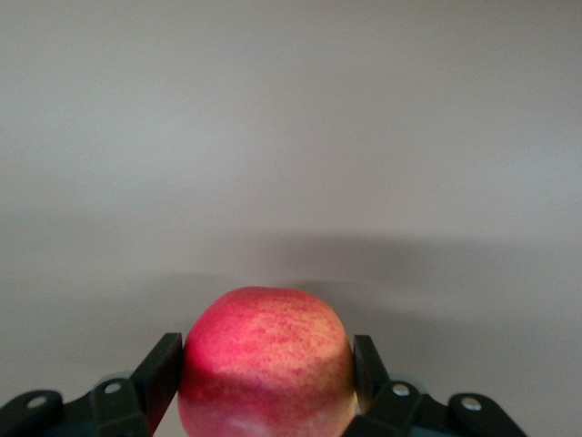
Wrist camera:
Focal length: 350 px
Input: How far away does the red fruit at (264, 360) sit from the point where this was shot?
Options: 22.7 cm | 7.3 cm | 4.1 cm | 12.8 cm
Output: 12.8 cm
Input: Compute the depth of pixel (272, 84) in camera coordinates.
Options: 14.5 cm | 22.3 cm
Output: 22.3 cm
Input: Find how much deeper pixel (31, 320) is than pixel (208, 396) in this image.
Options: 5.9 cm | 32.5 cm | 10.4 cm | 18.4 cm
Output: 10.4 cm
